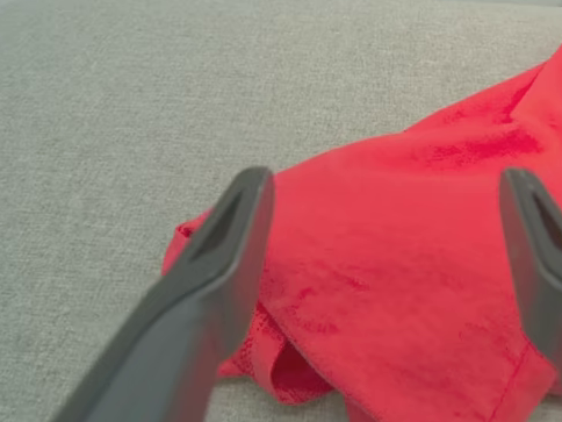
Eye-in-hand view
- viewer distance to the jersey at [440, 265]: 19.2 centimetres.
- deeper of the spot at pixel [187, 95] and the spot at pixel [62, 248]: The spot at pixel [187, 95].
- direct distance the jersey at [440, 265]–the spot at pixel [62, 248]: 17.1 centimetres.
